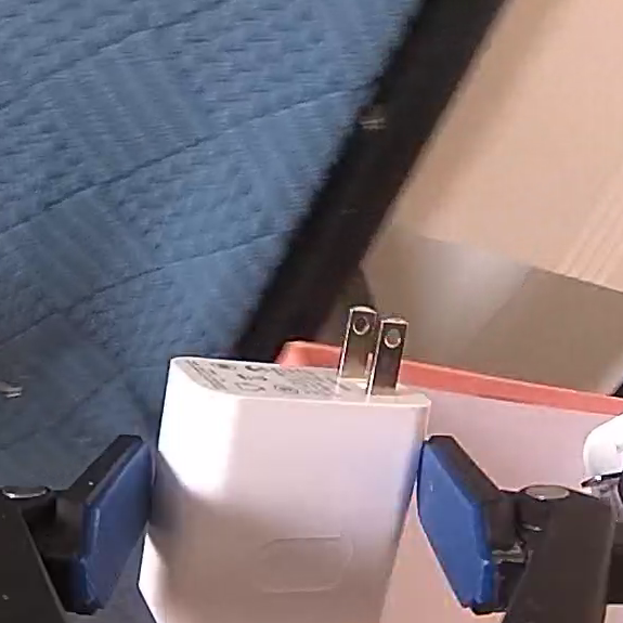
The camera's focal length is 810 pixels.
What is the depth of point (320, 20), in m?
0.363
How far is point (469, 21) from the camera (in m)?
0.358
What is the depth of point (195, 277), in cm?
43.2
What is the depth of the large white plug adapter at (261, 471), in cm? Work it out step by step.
Physical span: about 4.4 cm
Opposite edges: (157, 458), (410, 491)
Apparent span = sqrt((410 - 157)^2 + (491 - 458)^2) = 255 px
Depth = focal length * physical span / apparent span = 810 * 4.4 / 255 = 14.0 cm
